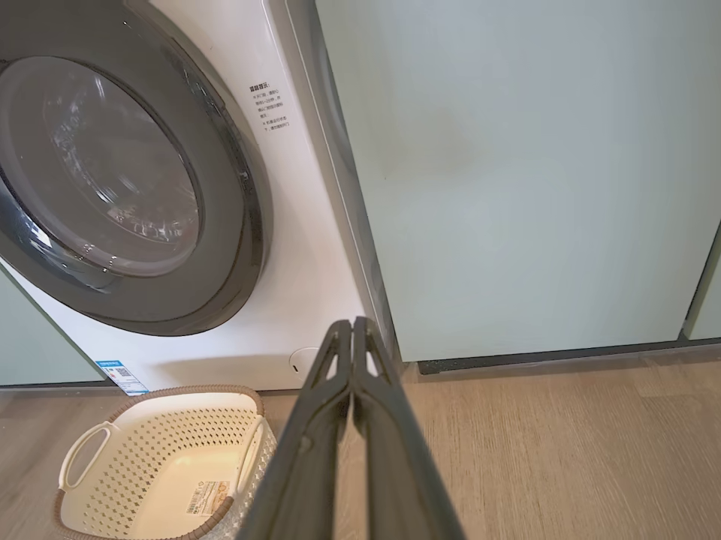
Judging by eye, the spot at (161, 474) is 63.4 cm from the camera.
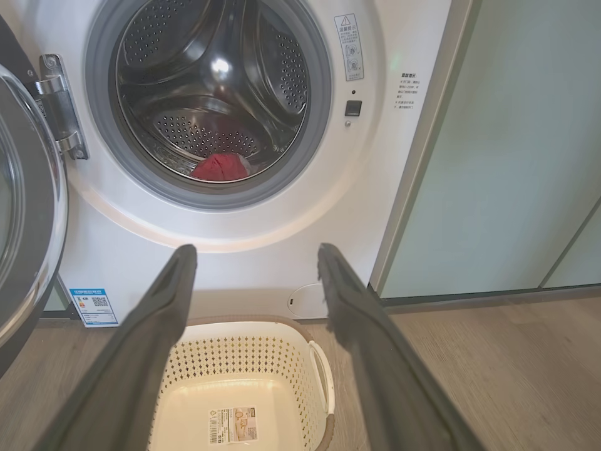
Judging by eye, the spot at (454, 347) is 72.5 cm from the camera.
